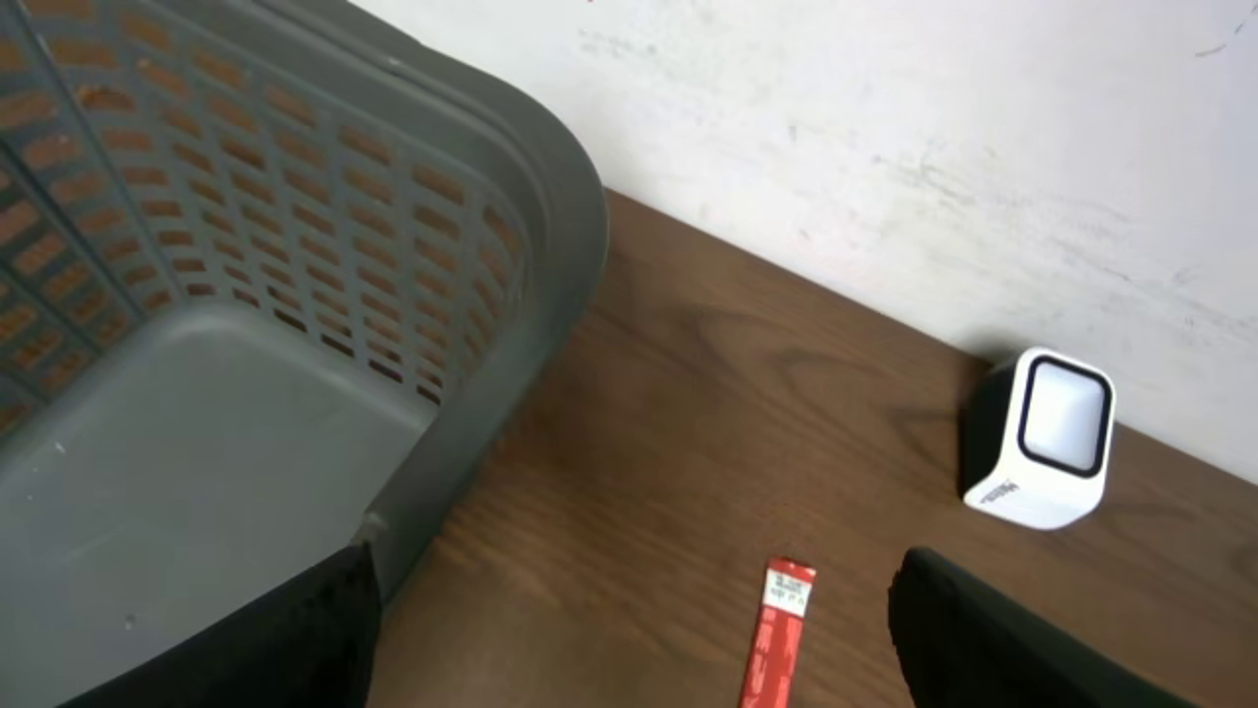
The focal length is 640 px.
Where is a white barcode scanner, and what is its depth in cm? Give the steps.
Pixel: (1036, 415)
Endpoints: (1024, 525), (1046, 349)
Apparent span = sqrt((1046 - 1024)^2 + (525 - 349)^2) = 177 px
True span: about 14.2 cm
Distance = focal length * true span / apparent span = 640 * 14.2 / 177 = 51.3 cm
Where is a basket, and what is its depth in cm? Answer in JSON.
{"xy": [303, 209], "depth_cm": 32.1}
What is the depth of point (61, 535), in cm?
35.1
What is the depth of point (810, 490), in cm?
49.6
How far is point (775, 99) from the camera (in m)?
0.48
